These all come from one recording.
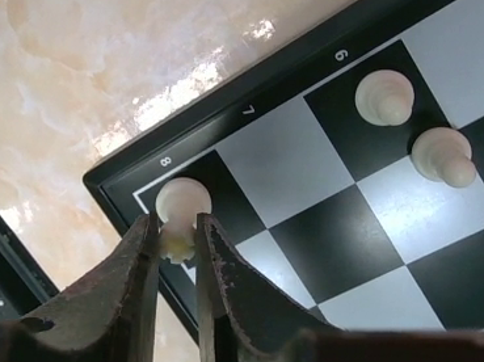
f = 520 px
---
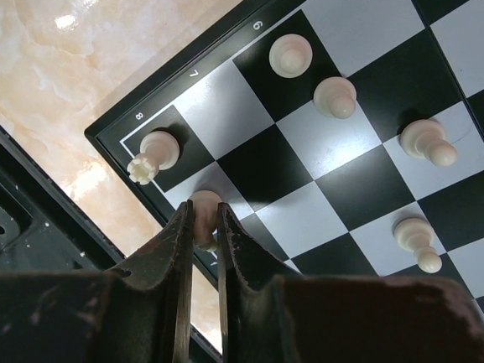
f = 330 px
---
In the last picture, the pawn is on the right.
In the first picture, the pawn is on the right.
